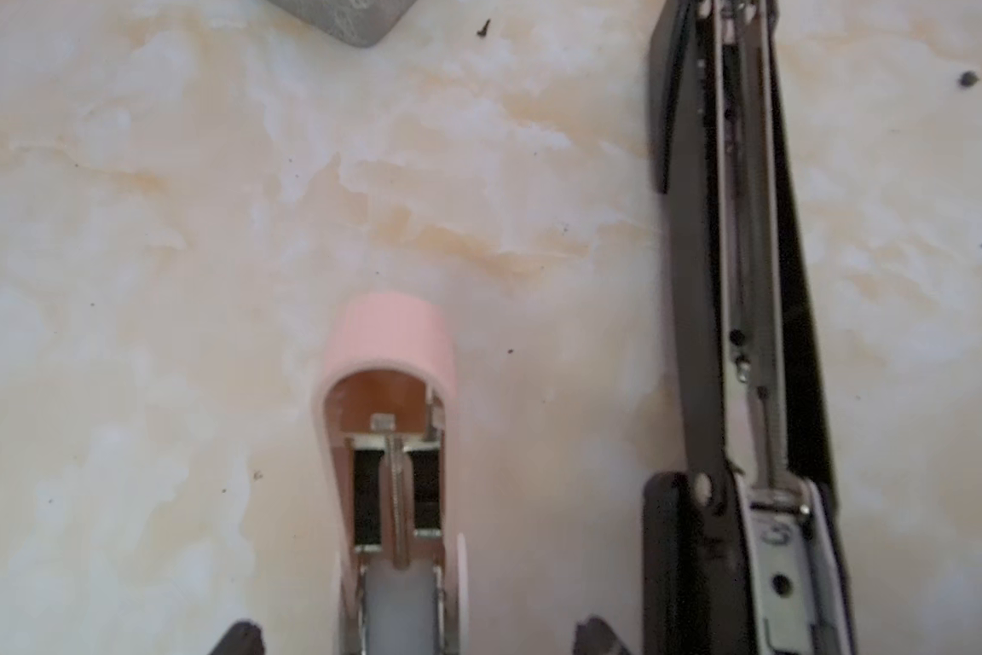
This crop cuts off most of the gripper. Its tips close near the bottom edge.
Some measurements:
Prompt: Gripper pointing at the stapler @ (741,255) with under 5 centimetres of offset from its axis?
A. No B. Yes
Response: A.

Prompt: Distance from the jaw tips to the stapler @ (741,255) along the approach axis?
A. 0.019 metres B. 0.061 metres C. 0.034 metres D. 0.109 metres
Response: B.

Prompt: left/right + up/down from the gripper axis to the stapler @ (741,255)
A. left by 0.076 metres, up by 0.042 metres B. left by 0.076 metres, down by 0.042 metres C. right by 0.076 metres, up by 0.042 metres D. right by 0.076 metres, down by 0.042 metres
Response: C.

